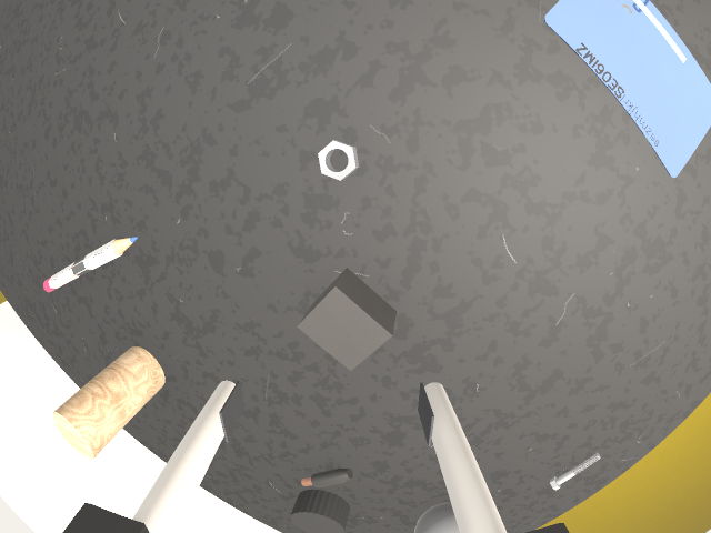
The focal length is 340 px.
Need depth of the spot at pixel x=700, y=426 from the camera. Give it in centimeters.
approx. 95.0 centimetres
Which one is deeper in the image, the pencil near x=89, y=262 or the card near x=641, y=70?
the pencil
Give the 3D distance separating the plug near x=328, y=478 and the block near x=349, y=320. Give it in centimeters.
approx. 12.1 centimetres
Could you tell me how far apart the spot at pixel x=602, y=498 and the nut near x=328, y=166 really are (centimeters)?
approx. 215.3 centimetres
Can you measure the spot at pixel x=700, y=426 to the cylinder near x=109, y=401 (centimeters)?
approx. 220.1 centimetres
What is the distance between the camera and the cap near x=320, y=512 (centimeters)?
approx. 17.8 centimetres
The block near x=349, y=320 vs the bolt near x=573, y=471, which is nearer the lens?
the block
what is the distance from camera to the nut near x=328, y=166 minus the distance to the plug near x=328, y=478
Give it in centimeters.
approx. -5.6 centimetres
